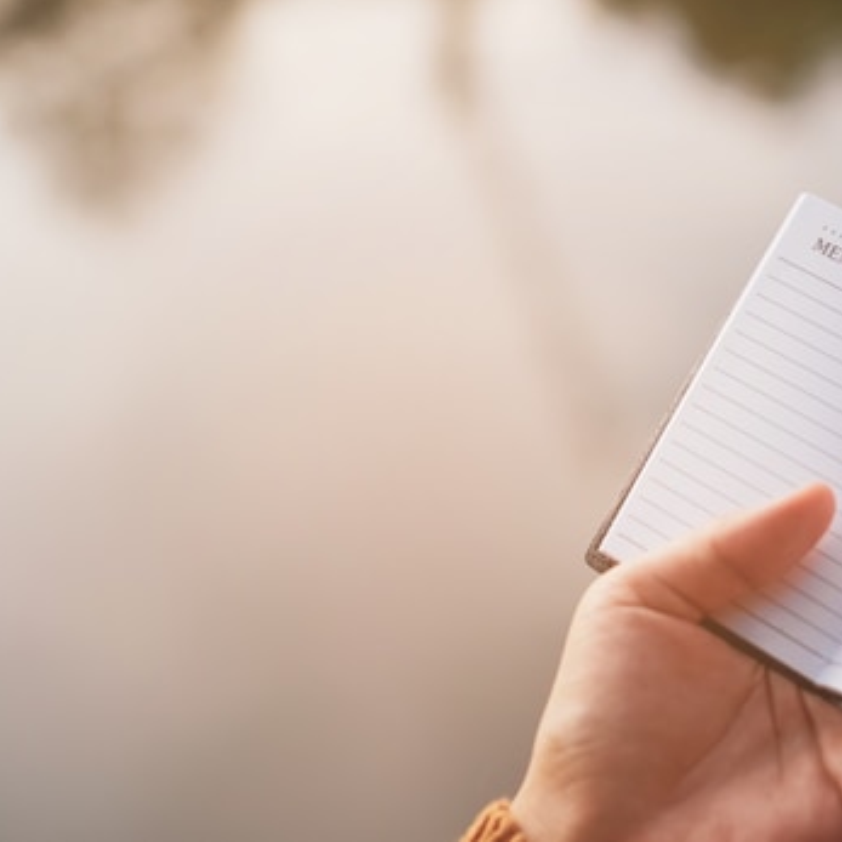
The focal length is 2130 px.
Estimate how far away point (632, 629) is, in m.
0.48
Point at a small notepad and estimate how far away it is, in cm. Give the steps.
Location: (831, 428)
Edge pixels: (816, 200), (831, 695)
Size in pixels = sqrt((831 - 816)^2 + (695 - 200)^2) = 495 px
Physical size: about 11.4 cm
Depth = focal length * physical size / size in pixels = 2130 * 11.4 / 495 = 49.1 cm
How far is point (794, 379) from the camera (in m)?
0.50
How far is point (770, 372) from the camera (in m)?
0.50
